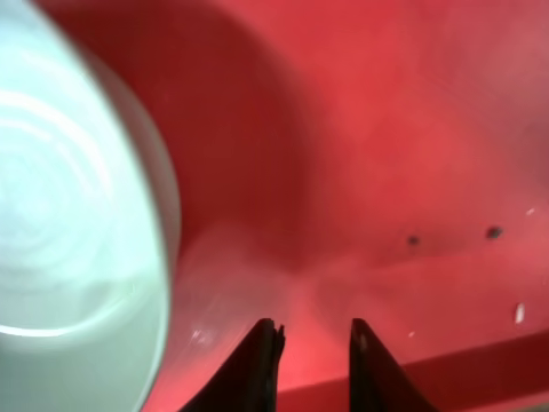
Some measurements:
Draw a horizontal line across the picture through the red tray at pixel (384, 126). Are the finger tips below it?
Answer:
yes
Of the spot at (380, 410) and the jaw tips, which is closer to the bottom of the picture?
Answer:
the spot at (380, 410)
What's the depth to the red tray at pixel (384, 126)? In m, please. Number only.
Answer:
0.110
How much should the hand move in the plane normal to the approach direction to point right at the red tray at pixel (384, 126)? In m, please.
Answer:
right by 0.021, up by 0.045
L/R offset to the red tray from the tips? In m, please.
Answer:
right by 0.021
